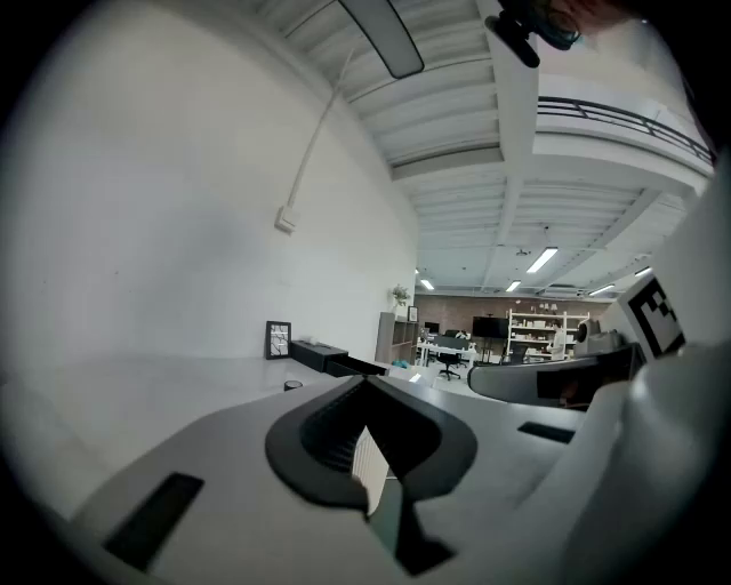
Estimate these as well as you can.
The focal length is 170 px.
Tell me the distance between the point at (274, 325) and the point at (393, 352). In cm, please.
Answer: The distance is about 124.4cm.
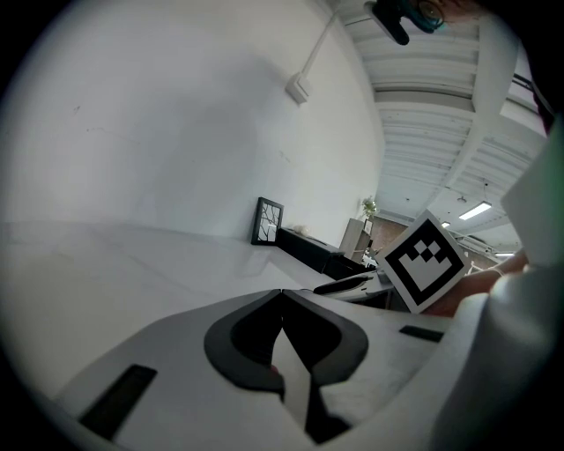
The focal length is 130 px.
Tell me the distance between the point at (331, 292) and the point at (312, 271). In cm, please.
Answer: The distance is about 15.9cm.
